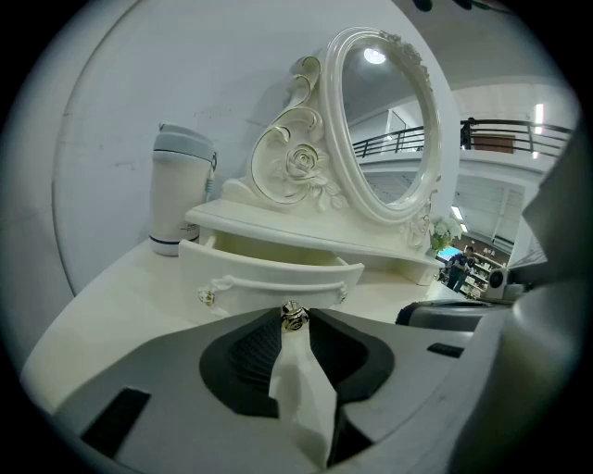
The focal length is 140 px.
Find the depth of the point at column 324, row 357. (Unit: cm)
It's roughly 7.7 cm from the lens.
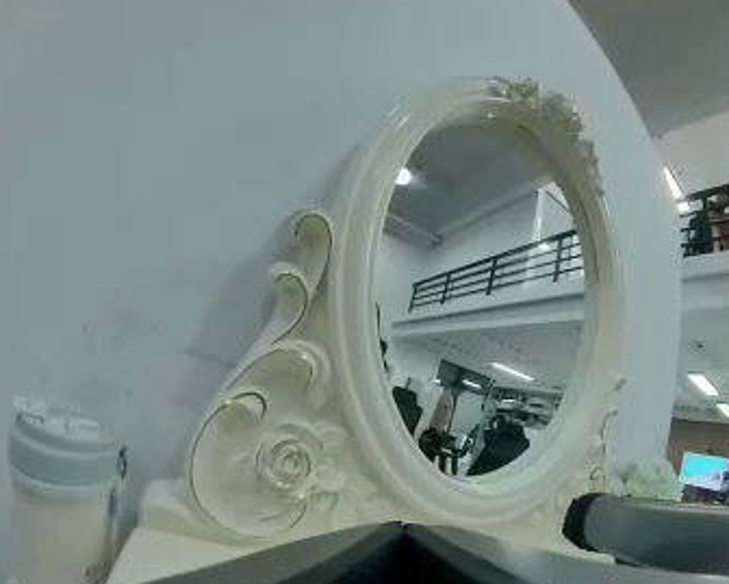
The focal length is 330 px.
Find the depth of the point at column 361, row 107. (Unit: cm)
It's roughly 43.3 cm from the lens.
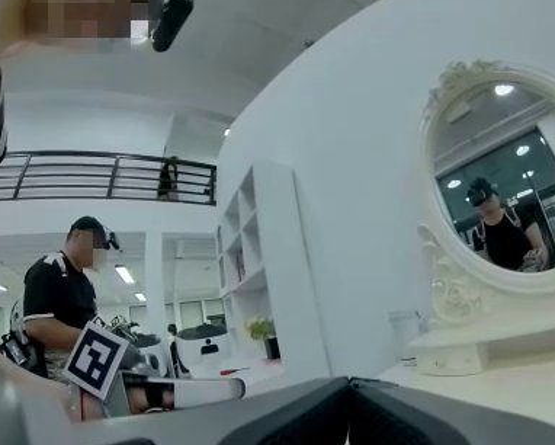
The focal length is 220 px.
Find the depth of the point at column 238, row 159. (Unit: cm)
It's roughly 256.5 cm from the lens.
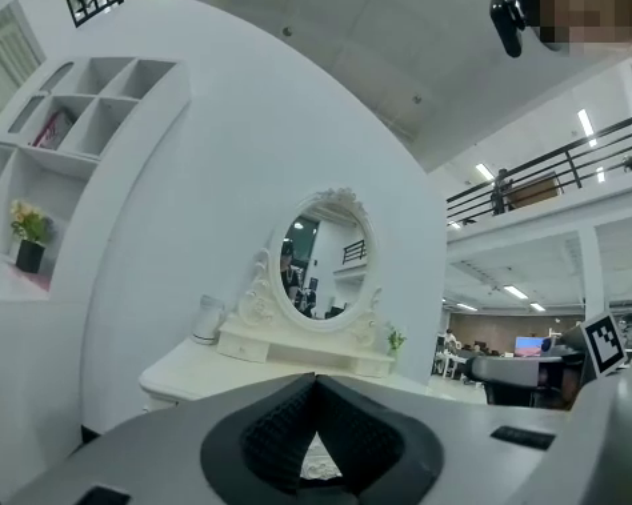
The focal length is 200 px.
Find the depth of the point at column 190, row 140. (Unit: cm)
It's roughly 85.8 cm from the lens.
